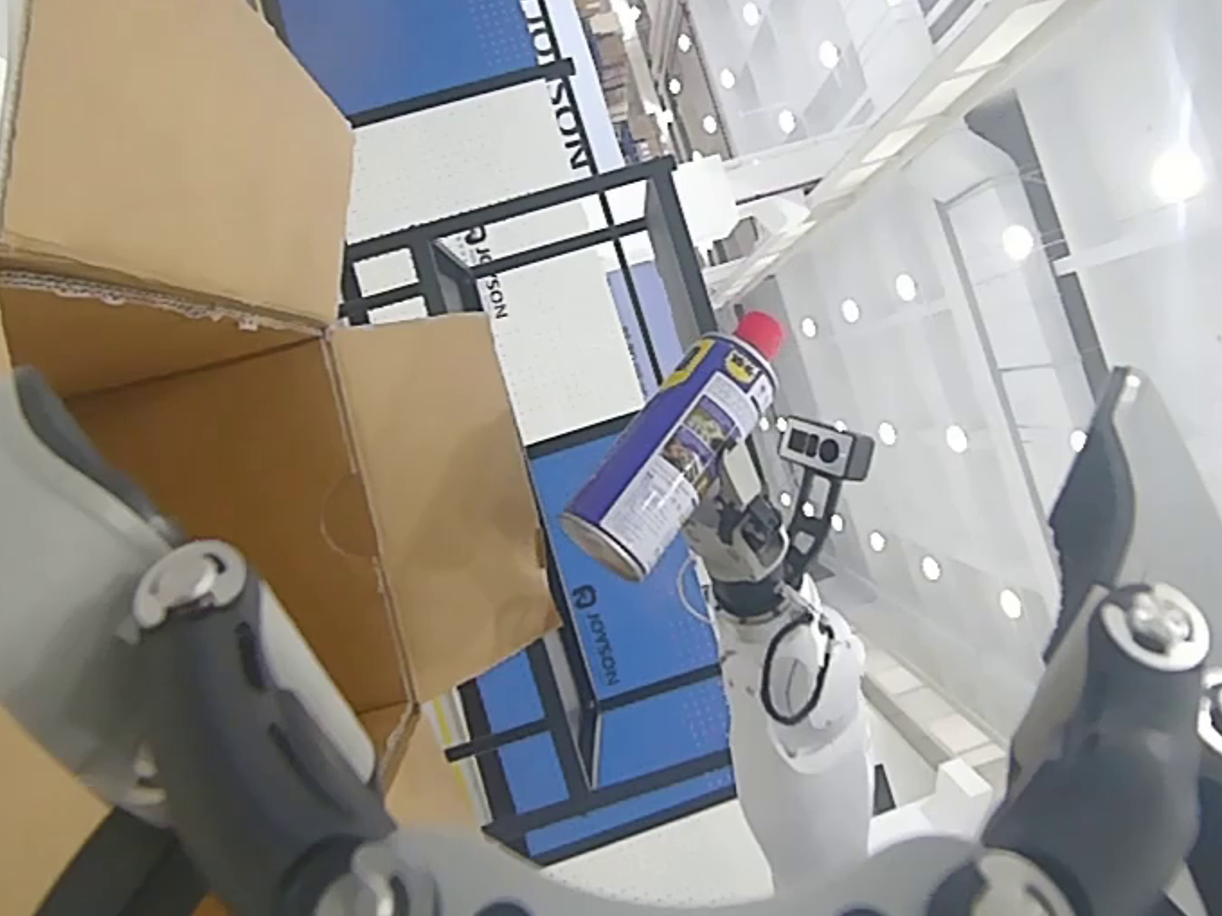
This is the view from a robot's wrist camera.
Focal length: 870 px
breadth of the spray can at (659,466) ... 6.0 cm.
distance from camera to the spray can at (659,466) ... 51.6 cm.
